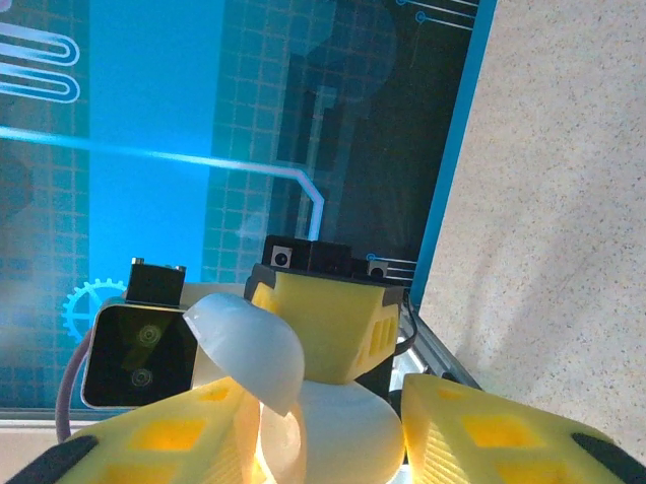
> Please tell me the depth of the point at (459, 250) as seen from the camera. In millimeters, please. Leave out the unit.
630
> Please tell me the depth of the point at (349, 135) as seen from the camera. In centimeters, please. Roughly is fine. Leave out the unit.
71
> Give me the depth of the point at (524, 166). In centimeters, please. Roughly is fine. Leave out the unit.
50
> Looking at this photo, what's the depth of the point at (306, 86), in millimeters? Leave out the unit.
671
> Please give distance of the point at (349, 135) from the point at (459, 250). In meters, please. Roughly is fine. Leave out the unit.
0.27
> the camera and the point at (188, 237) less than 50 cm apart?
no
